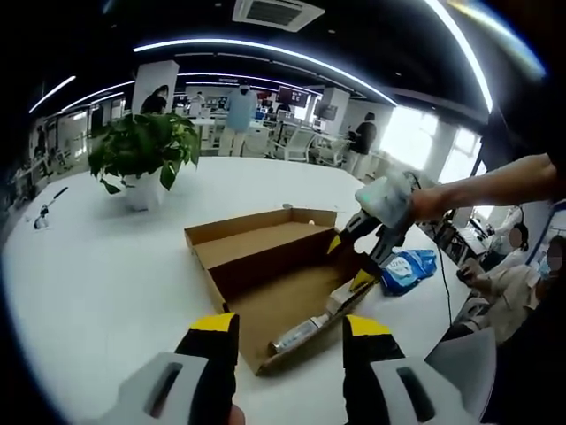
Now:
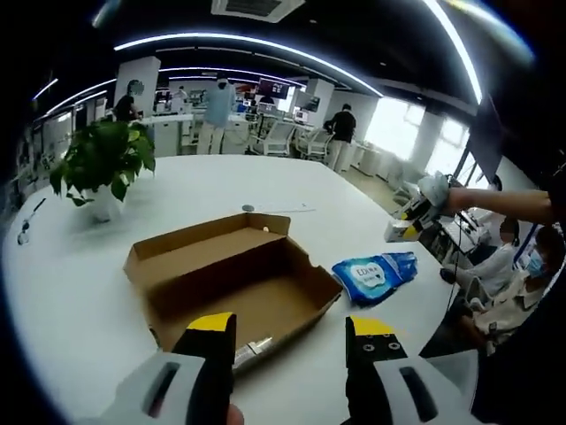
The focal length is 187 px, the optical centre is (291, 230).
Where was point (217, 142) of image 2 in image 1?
[238, 147]
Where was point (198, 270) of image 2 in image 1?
[261, 251]
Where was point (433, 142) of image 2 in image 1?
[447, 152]
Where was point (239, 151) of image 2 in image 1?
[260, 157]
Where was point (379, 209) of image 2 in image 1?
hidden
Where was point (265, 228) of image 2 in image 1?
[311, 222]
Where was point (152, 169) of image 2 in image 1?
[196, 163]
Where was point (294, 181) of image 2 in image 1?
[323, 185]
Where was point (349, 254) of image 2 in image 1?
hidden
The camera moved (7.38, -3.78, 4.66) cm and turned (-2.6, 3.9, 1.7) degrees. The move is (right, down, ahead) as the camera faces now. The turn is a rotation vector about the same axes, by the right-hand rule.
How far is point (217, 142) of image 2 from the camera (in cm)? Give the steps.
Same point in image 1: (238, 147)
Lens distortion: too large to triangulate
Estimated depth: about 239.6 cm
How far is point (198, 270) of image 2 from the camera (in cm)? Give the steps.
Same point in image 1: (261, 251)
Lens distortion: too large to triangulate
Estimated depth: about 25.9 cm
